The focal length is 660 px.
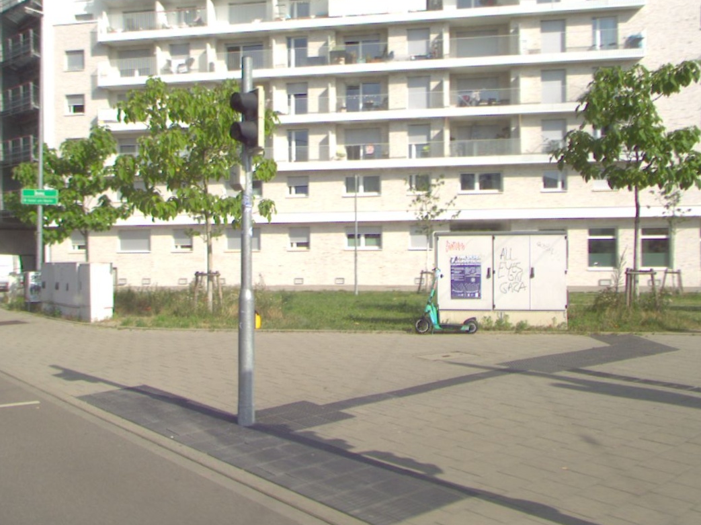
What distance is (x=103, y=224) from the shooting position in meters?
21.8

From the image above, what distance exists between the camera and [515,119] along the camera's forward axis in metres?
39.2

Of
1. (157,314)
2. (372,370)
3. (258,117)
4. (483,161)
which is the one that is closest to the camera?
(258,117)

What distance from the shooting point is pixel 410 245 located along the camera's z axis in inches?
1585

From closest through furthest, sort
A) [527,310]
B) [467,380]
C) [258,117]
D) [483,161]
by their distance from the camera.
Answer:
[258,117] → [467,380] → [527,310] → [483,161]

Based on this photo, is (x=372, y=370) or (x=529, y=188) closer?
(x=372, y=370)

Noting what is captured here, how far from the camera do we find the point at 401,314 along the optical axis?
17709mm

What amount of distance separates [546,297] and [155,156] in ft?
28.0

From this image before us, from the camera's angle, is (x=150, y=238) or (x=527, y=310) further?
(x=150, y=238)

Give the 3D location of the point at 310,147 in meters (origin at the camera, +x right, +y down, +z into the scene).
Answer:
(-2.46, -6.75, 39.95)

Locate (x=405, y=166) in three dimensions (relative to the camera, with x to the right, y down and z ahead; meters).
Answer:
(3.13, -5.42, 39.03)

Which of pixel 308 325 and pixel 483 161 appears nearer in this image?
pixel 308 325

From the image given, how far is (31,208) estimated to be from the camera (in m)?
21.9

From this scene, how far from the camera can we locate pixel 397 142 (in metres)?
39.6

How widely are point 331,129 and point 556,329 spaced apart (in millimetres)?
28539

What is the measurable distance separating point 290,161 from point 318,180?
2082 mm

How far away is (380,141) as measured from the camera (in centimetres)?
4042

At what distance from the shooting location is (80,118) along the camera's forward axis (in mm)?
41091

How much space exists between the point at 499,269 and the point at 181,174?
25.6 ft

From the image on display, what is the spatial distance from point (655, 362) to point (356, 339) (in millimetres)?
4710

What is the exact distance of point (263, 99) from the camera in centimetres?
618

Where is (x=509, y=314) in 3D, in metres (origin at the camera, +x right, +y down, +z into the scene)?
(3.13, 1.00, 13.57)

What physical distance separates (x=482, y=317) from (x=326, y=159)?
27604 mm
